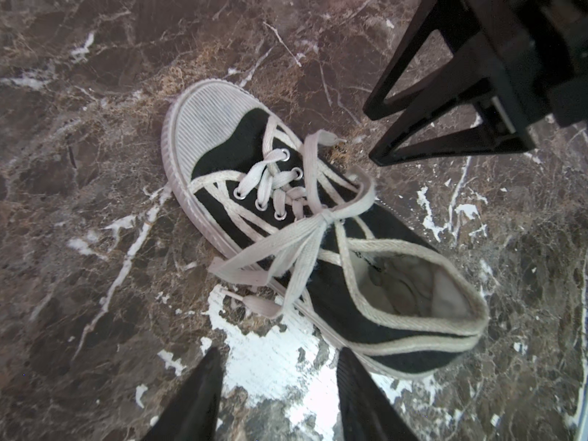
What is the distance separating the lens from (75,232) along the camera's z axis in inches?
6.35

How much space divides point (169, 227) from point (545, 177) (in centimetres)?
40.1

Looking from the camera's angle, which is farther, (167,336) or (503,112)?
(167,336)

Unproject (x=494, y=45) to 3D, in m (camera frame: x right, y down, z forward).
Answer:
(0.082, -0.067, 0.107)

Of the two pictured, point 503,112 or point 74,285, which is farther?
point 74,285

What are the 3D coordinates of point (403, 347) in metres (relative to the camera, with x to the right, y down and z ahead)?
(0.057, 0.063, 0.136)

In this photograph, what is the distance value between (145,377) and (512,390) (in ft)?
0.99

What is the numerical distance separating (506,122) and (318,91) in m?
0.15

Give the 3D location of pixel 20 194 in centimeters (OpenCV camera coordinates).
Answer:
(-18.9, -1.7, 15.6)

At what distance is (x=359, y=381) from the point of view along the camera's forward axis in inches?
2.95

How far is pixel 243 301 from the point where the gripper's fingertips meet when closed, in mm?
93

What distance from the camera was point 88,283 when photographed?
15.7cm

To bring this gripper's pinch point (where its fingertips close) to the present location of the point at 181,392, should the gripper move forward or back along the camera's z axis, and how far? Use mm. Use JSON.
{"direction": "back", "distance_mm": 25}

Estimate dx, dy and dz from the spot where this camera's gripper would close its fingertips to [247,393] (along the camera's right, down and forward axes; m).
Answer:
(-0.026, 0.063, 0.078)

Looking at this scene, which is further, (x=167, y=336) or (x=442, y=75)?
(x=167, y=336)

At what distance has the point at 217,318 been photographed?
176 mm

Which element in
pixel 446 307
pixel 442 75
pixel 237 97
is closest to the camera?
pixel 442 75

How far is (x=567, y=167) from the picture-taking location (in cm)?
31.5

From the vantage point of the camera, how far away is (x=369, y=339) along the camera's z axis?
13.9 centimetres

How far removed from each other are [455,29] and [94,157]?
251 millimetres

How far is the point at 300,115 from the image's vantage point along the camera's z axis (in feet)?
0.75

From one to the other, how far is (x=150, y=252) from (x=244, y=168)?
89 millimetres

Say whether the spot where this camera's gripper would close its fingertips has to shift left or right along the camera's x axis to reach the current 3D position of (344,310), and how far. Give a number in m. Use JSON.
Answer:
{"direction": "right", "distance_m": 0.035}

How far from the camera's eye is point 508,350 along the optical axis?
240 mm

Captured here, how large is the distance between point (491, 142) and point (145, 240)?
226mm

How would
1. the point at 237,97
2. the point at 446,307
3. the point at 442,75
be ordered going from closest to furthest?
1. the point at 442,75
2. the point at 446,307
3. the point at 237,97

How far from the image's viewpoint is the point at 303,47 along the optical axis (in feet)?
0.81
